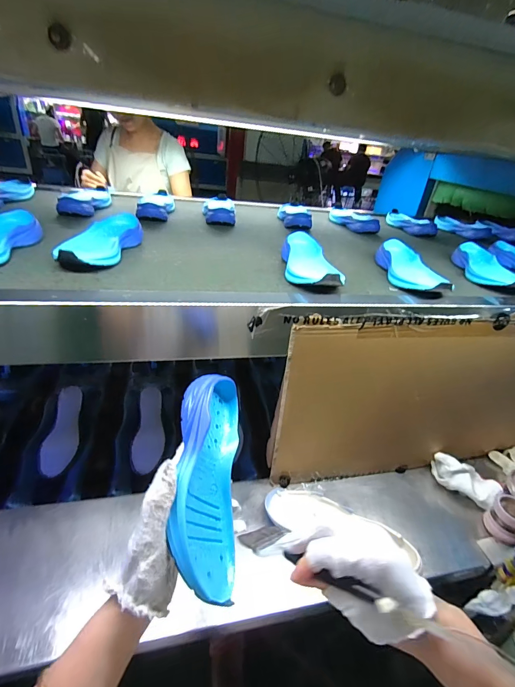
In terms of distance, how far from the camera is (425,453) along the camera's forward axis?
2.592 ft

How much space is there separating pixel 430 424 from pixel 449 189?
0.99m

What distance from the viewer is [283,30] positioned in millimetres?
258

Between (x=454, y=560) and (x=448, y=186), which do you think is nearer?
(x=454, y=560)

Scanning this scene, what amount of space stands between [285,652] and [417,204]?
1.67 meters

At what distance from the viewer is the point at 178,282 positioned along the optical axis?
53.6 cm

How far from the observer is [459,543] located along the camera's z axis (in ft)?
2.24

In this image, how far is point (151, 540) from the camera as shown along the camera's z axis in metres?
0.29

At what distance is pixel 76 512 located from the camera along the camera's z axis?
63.0 cm

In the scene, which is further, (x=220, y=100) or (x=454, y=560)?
(x=454, y=560)

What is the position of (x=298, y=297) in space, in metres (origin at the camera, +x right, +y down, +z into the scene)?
(0.069, -0.078, 0.571)

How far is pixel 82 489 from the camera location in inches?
28.73

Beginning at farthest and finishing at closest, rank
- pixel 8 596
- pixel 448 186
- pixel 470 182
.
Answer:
pixel 448 186 > pixel 470 182 > pixel 8 596

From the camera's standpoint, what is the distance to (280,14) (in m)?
0.26

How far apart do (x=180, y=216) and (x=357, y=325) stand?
623 millimetres

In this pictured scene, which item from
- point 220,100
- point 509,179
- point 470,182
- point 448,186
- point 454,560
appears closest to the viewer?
point 220,100

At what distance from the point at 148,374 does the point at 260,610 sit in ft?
2.31

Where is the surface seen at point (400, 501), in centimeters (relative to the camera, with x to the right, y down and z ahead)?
(31.4, 34.8, 74.0)

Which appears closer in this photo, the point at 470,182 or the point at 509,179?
the point at 509,179

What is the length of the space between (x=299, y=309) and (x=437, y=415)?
0.45 m

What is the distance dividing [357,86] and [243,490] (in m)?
0.69

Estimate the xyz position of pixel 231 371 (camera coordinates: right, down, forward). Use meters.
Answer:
(-0.087, 0.092, 1.118)

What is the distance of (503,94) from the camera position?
12.44 inches
